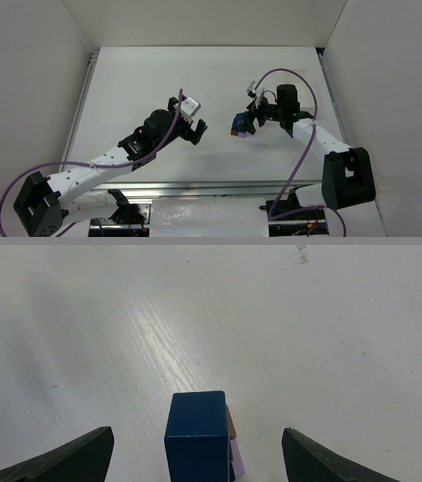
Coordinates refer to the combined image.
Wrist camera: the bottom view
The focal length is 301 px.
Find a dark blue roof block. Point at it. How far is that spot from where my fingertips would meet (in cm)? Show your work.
Where the fingertips would meet: at (195, 435), depth ≈ 14.9 cm
Dark blue roof block: at (199, 442), depth ≈ 13.8 cm
Forward = object depth - fingertip depth = 13.8 - 14.9 = -1.1 cm
Right of the fingertips ≈ 0.2 cm
Down from the fingertips ≈ 0.2 cm
Straight-line distance = √(forward² + right² + down²) = √((-1.1)² + 0.2² + 0.2²) = 1.1 cm
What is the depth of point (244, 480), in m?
0.25
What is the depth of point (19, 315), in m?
0.30
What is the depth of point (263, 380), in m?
0.27
